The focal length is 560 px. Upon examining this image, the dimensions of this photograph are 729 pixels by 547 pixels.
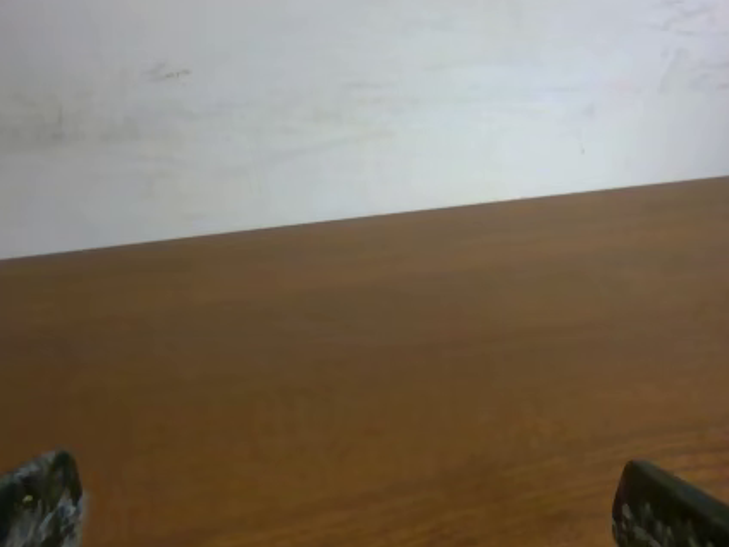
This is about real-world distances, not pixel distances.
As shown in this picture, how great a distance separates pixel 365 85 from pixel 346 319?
0.267 meters

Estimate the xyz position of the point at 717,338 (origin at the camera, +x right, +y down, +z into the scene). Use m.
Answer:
(0.265, 0.048, 0.417)

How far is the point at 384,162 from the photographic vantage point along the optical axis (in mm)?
627

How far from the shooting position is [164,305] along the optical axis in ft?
1.603

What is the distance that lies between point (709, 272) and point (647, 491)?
496 mm

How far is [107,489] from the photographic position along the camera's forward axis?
310mm

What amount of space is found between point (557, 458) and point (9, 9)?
58.0cm

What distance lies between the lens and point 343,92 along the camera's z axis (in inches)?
23.07

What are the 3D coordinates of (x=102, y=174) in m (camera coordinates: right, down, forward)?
(-0.272, -0.102, 0.577)

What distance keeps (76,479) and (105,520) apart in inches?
9.43

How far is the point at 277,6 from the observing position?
54.0cm

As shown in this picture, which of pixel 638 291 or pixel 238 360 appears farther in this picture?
pixel 638 291

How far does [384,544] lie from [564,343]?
8.53 inches

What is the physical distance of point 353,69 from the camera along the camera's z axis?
57.8 centimetres

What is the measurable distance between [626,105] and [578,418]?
0.450 metres

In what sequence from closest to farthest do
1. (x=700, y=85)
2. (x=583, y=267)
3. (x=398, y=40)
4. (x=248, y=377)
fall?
(x=248, y=377)
(x=583, y=267)
(x=398, y=40)
(x=700, y=85)

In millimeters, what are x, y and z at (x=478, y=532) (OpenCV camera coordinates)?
(58, 131, 278)

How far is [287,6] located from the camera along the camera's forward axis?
1.777ft

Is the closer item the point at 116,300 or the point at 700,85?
the point at 116,300

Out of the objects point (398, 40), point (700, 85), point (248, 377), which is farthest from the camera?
point (700, 85)

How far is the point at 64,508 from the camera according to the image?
87 mm

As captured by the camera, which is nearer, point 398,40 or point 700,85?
point 398,40

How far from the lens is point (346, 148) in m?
0.612
